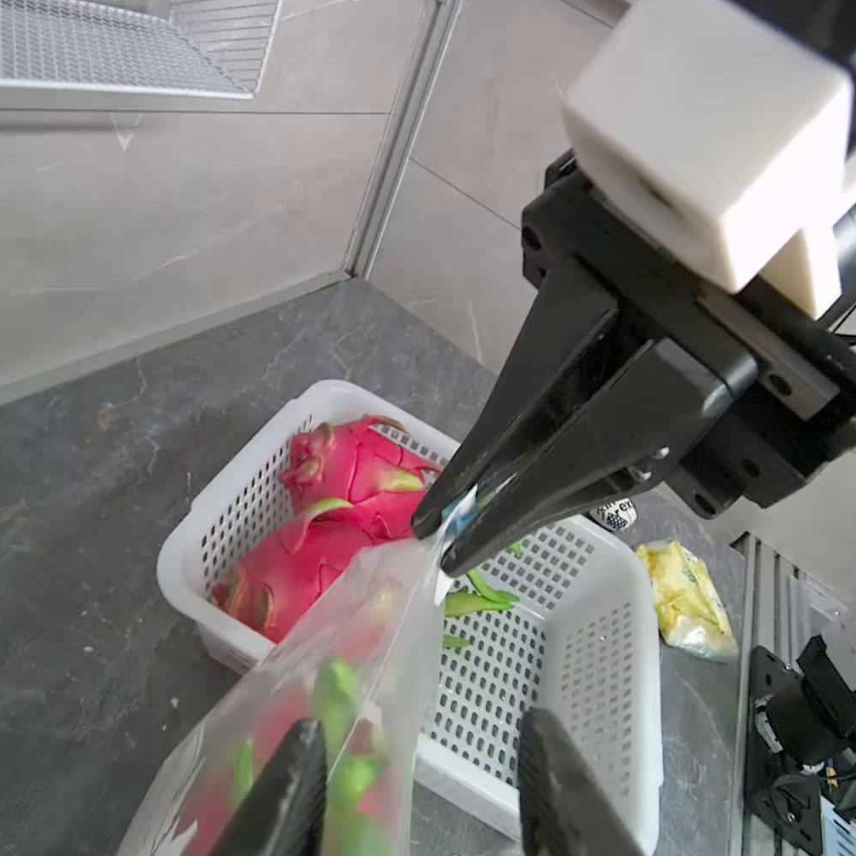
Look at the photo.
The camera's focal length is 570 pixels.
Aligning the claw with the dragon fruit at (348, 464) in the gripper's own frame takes 0.06 m left and 0.14 m down.
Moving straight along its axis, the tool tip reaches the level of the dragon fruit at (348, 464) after 0.32 m.
